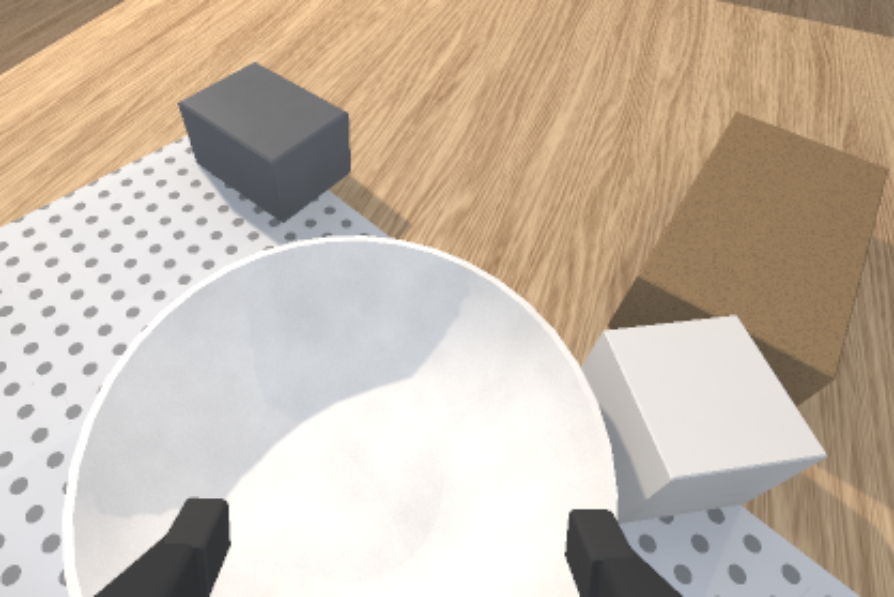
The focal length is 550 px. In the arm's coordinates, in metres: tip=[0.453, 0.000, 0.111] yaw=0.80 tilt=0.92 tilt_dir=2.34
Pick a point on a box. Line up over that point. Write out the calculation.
Box: at (766, 249)
Going straight down, the gripper lands at: (388, 585)
Offset right in the picture ≈ 0.169 m
Offset up in the picture ≈ 0.132 m
Picture right, in the arm's axes = (cos(yaw), sin(yaw)) = (cos(0.80), sin(0.80)) = (0.697, 0.717)
Picture up, in the arm's axes = (-sin(yaw), cos(yaw)) = (-0.717, 0.697)
Move = offset right × picture right + offset up × picture up = 0.169 × (0.697, 0.717) + 0.132 × (-0.717, 0.697) = (0.023, 0.213) m
New position = tip + move = (0.453, 0.000) + (0.023, 0.213) = (0.476, 0.213) m
Distance to move = √(0.023² + 0.213²) = 0.214 m
Lined up to begin with (within 0.02 m)? 0.214 ≥ 0.02, so no
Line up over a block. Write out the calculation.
Block: at (694, 418)
Going straight down, the gripper lands at: (388, 585)
Offset right in the picture ≈ 0.100 m
Offset up in the picture ≈ 0.044 m
Picture right, in the arm's axes = (cos(yaw), sin(yaw)) = (cos(0.80), sin(0.80)) = (0.697, 0.717)
Picture up, in the arm's axes = (-sin(yaw), cos(yaw)) = (-0.717, 0.697)
Move = offset right × picture right + offset up × picture up = 0.100 × (0.697, 0.717) + 0.044 × (-0.717, 0.697) = (0.038, 0.102) m
New position = tip + move = (0.453, 0.000) + (0.038, 0.102) = (0.491, 0.102) m
Distance to move = √(0.038² + 0.102²) = 0.109 m
Lined up to begin with (within 0.02 m)? 0.109 ≥ 0.02, so no
